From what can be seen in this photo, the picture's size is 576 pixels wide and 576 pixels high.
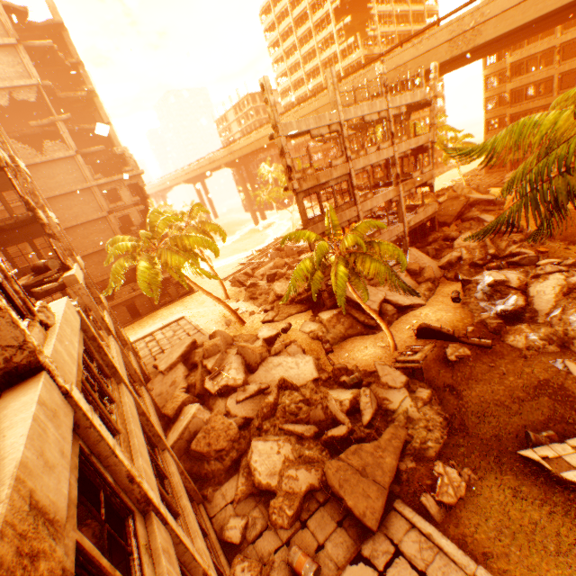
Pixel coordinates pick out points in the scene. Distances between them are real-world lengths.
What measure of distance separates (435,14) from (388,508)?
8355 cm

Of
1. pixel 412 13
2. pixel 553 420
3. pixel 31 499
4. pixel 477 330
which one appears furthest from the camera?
pixel 412 13

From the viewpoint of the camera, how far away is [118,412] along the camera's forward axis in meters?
6.91

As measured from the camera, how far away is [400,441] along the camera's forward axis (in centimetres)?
1091

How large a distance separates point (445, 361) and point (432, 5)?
76.0m

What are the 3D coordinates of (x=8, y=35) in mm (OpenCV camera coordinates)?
(-24637, -22256, 25391)

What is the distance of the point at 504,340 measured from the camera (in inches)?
599

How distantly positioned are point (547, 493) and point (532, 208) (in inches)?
356

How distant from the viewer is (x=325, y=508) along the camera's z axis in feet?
33.0

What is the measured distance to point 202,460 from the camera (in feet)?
40.3

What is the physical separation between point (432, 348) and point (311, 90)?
211 ft

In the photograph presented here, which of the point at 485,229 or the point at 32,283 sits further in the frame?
the point at 32,283

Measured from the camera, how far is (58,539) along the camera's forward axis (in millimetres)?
2223

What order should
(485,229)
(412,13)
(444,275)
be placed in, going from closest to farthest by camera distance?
(485,229) < (444,275) < (412,13)

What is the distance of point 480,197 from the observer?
95.6 ft

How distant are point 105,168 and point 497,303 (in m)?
46.2

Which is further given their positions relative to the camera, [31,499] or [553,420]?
[553,420]

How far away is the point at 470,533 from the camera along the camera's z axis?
27.9 feet

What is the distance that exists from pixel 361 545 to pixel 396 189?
2219 centimetres

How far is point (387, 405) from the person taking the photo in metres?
13.2

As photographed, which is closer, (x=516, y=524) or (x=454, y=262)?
(x=516, y=524)

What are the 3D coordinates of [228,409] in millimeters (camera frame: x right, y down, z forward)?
(-2887, 5838, 13891)

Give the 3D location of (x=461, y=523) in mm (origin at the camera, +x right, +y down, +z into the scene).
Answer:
(5268, 7157, 8758)
